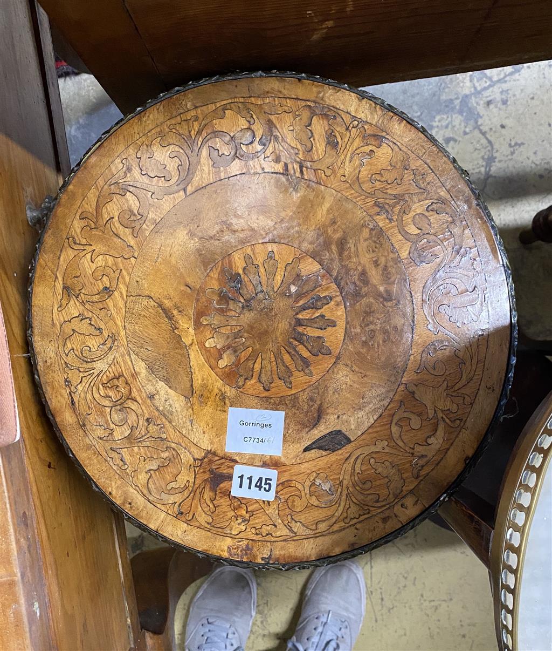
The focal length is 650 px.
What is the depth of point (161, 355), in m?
0.51
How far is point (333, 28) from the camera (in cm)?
51.6
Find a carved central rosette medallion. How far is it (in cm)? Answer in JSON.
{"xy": [269, 319], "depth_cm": 50.9}
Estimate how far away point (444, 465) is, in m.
0.49
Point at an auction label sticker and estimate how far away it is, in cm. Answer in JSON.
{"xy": [254, 431], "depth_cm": 50.4}
